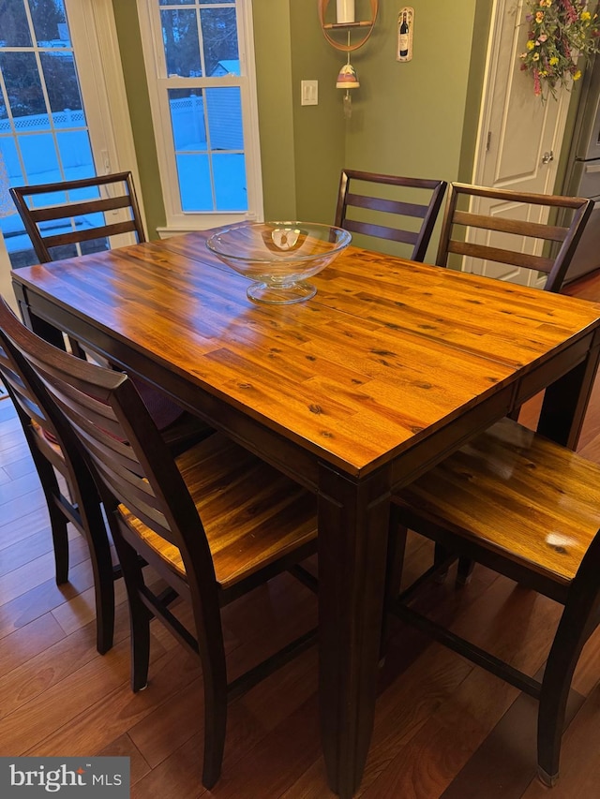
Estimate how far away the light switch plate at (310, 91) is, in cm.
313.7
